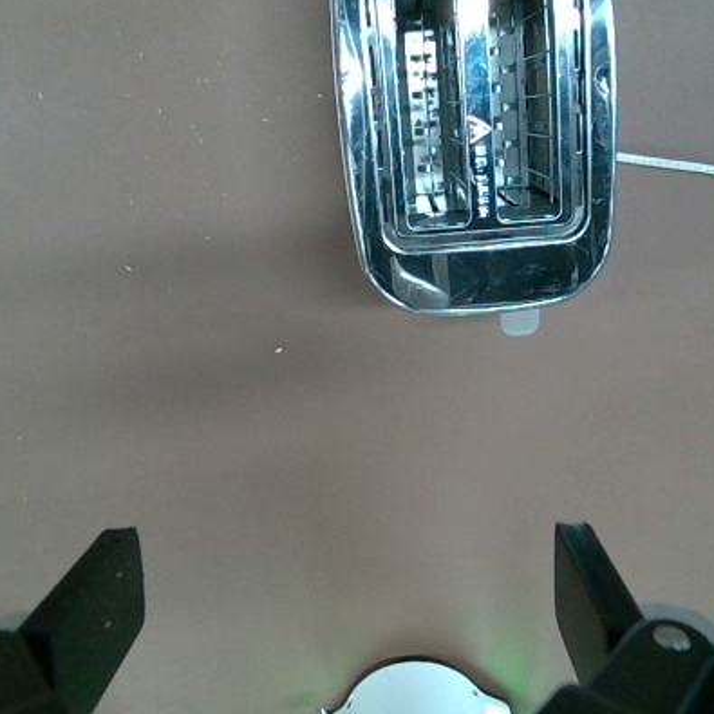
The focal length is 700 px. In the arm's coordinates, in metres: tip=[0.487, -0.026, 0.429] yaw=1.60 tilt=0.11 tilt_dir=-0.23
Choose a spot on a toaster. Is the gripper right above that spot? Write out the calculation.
Toaster: pixel (472, 80)
Spot straight below the gripper: (384, 288)
Gap right in the image ≈ 0.050 m
Gap up in the image ≈ 0.117 m
Image right, in the arm's axes = (cos(yaw), sin(yaw)) = (cos(1.60), sin(1.60)) = (-0.029, 1.000)
Image up, in the arm's axes = (-sin(yaw), cos(yaw)) = (-1.000, -0.029)
Move = gap right × image right + gap up × image up = 0.050 × (-0.029, 1.000) + 0.117 × (-1.000, -0.029) = (-0.118, 0.047) m
Goal = tip + move = (0.487, -0.026) + (-0.118, 0.047) = (0.369, 0.021) m
Length of the move = √((-0.118)² + 0.047²) = 0.127 m
Lined up (within 0.02 m)? 0.127 ≥ 0.02, so no
